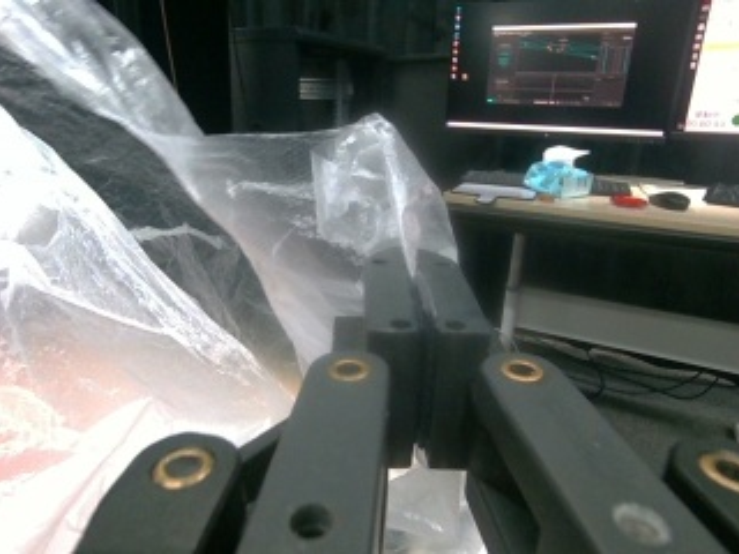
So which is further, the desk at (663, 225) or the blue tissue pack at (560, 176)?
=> the blue tissue pack
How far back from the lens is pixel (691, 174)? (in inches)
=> approximately 54.6 inches
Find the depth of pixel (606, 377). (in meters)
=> approximately 1.790 meters
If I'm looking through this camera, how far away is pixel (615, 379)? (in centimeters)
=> approximately 178.7 centimeters
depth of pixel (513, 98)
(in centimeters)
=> approximately 143.3 centimeters
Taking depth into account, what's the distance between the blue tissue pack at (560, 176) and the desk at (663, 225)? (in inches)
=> approximately 11.2 inches
